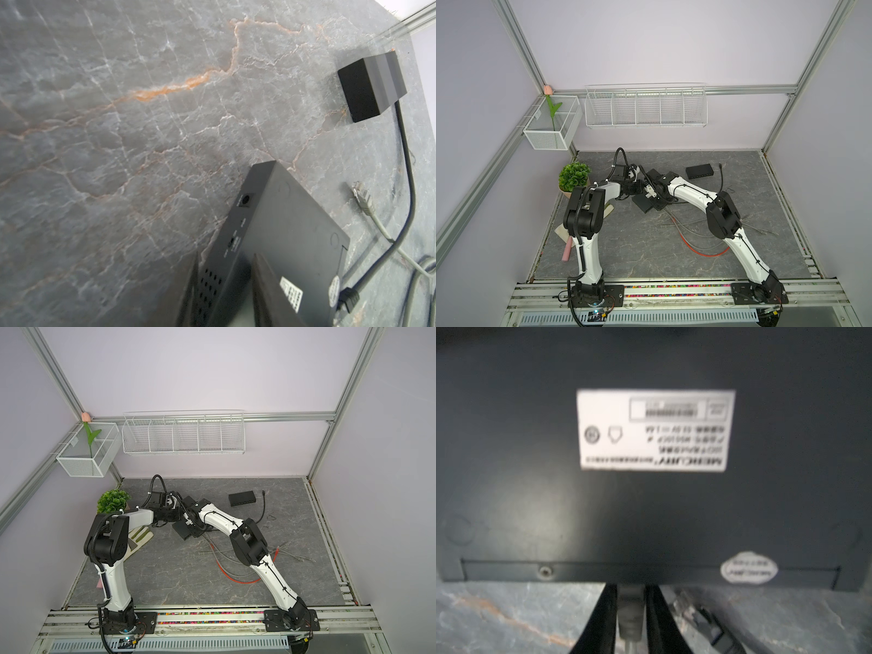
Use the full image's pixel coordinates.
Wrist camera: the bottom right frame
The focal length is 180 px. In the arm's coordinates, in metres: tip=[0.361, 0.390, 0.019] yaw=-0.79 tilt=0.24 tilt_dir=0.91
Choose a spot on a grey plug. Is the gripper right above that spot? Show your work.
Grey plug: pixel (631, 616)
Spot straight below the gripper: (628, 589)
Error right in the picture ≈ 0.002 m
Error up in the picture ≈ -0.004 m
Picture right, in the arm's axes = (cos(yaw), sin(yaw)) = (cos(-0.79), sin(-0.79)) = (0.704, -0.710)
Picture up, in the arm's axes = (-sin(yaw), cos(yaw)) = (0.710, 0.704)
Move = error right × picture right + error up × picture up = 0.002 × (0.704, -0.710) + (-0.004) × (0.710, 0.704) = (-0.001, -0.004) m
Target = tip + move = (0.361, 0.390) + (-0.001, -0.004) = (0.360, 0.386) m
Length of the move = √((-0.001)² + (-0.004)²) = 0.004 m
Lined up (within 0.02 m)? 0.004 < 0.02, so yes
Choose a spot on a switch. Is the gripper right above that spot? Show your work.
Switch: pixel (536, 468)
Spot straight below the gripper: (628, 589)
Error right in the picture ≈ -0.029 m
Error up in the picture ≈ 0.062 m
Picture right, in the arm's axes = (cos(yaw), sin(yaw)) = (cos(-0.79), sin(-0.79)) = (0.704, -0.710)
Picture up, in the arm's axes = (-sin(yaw), cos(yaw)) = (0.710, 0.704)
Move = error right × picture right + error up × picture up = -0.029 × (0.704, -0.710) + 0.062 × (0.710, 0.704) = (0.024, 0.064) m
Target = tip + move = (0.361, 0.390) + (0.024, 0.064) = (0.385, 0.454) m
Length of the move = √(0.024² + 0.064²) = 0.068 m
Lined up (within 0.02 m)? 0.068 ≥ 0.02, so no
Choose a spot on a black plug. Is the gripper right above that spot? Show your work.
Black plug: pixel (705, 621)
Spot straight below the gripper: (628, 589)
Error right in the picture ≈ 0.040 m
Error up in the picture ≈ -0.016 m
Picture right, in the arm's axes = (cos(yaw), sin(yaw)) = (cos(-0.79), sin(-0.79)) = (0.704, -0.710)
Picture up, in the arm's axes = (-sin(yaw), cos(yaw)) = (0.710, 0.704)
Move = error right × picture right + error up × picture up = 0.040 × (0.704, -0.710) + (-0.016) × (0.710, 0.704) = (0.017, -0.040) m
Target = tip + move = (0.361, 0.390) + (0.017, -0.040) = (0.378, 0.350) m
Length of the move = √(0.017² + (-0.040)²) = 0.043 m
Lined up (within 0.02 m)? 0.043 ≥ 0.02, so no
